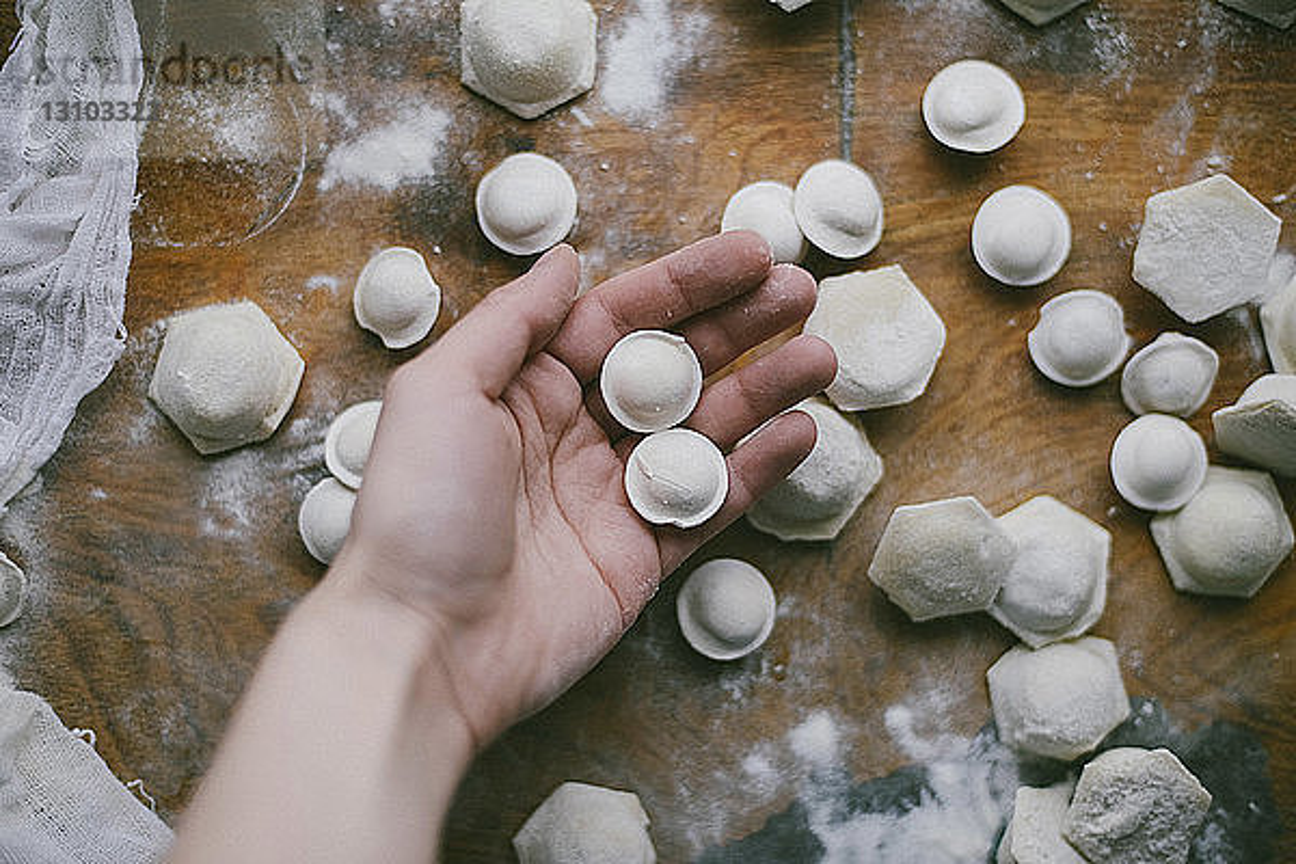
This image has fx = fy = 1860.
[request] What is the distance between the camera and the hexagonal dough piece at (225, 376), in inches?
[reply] Somewhere near 21.2 inches.
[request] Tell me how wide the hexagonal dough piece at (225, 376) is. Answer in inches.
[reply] Just about 1.8 inches.
